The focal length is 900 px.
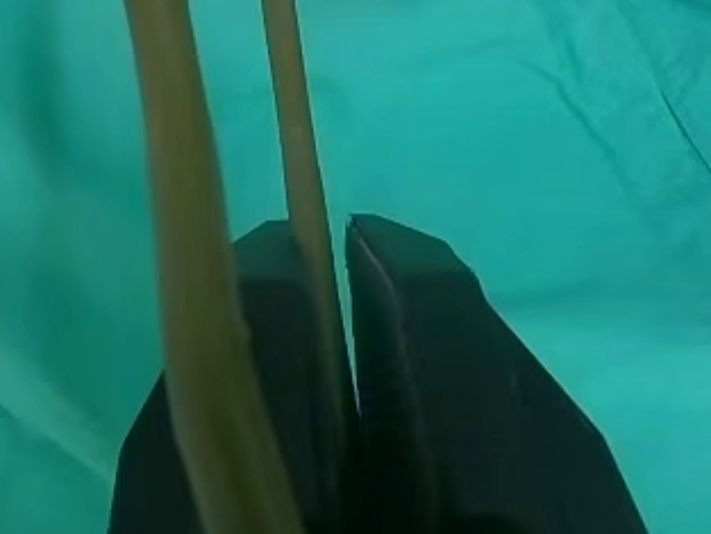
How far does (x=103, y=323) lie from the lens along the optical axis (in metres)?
0.17

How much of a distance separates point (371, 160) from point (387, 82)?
18 mm

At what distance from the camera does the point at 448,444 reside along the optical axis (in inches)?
2.64

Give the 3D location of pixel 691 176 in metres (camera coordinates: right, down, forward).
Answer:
(0.071, -0.020, 0.197)

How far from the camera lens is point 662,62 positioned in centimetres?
20.2

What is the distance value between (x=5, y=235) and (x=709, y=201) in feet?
0.47

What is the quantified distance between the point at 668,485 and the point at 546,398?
122 millimetres

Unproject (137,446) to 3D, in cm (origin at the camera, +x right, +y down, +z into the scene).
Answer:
(-1.7, 1.4, 6.9)

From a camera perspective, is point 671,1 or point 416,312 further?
point 671,1

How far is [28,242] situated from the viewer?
165 millimetres

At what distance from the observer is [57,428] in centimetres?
16.0

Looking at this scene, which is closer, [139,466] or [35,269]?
[139,466]

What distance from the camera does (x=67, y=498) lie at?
161 mm

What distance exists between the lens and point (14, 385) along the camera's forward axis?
0.526ft

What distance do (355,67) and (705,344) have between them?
0.09 m

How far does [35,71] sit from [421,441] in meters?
0.14

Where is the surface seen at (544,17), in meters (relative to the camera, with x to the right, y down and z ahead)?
(0.042, -0.055, 0.200)

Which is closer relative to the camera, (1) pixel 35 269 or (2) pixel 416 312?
(2) pixel 416 312

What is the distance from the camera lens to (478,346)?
7.4 cm

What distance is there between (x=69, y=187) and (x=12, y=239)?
1.5cm

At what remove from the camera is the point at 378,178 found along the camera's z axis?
0.623ft
